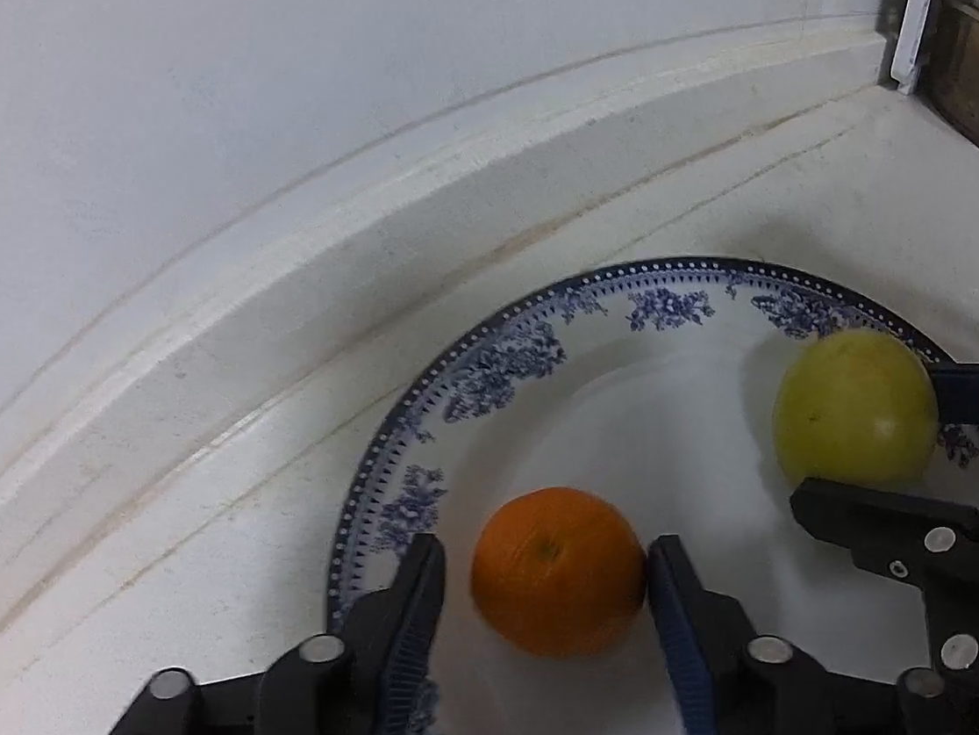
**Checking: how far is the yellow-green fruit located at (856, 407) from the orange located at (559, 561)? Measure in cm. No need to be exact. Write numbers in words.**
eight centimetres

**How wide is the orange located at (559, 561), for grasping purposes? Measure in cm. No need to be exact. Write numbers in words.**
three centimetres

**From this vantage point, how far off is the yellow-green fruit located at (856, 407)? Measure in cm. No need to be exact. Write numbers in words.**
eleven centimetres

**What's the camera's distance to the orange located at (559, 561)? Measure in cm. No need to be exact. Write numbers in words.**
ten centimetres

